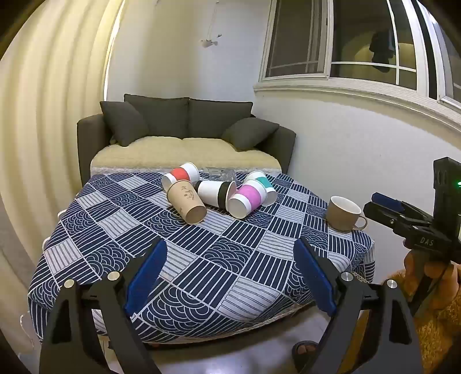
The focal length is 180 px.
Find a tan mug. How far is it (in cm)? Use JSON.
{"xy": [343, 212], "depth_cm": 38.4}
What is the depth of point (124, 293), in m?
0.063
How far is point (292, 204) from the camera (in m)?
0.522
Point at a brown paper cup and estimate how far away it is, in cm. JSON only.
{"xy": [181, 195], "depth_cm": 36.2}
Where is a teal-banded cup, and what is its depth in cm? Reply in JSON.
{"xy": [258, 173], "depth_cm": 51.6}
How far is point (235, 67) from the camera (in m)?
1.336
